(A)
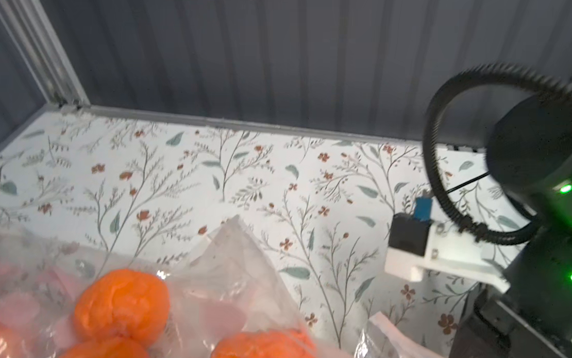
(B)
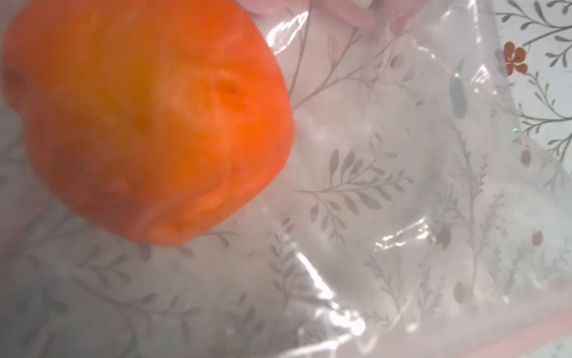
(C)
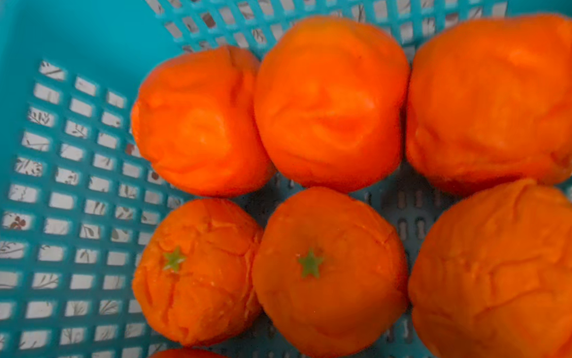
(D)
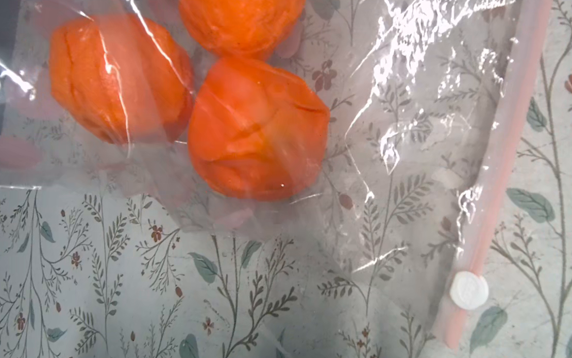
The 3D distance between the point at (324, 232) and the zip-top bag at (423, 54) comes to 11.5 centimetres.
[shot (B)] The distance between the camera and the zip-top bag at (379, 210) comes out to 14.8 centimetres.
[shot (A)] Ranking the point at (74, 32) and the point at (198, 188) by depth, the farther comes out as the point at (74, 32).
